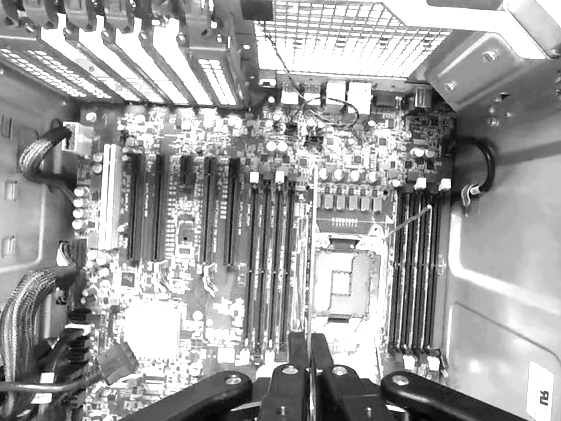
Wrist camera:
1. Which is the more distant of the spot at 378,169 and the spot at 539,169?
spot at 378,169
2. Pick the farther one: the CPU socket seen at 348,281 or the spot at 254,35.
CPU socket seen at 348,281
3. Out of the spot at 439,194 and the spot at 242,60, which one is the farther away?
spot at 439,194
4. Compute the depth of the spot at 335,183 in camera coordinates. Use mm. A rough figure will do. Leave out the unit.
296
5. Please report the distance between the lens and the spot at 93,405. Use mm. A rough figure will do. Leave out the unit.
295
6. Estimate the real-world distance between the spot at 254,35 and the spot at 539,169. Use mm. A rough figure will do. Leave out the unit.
185
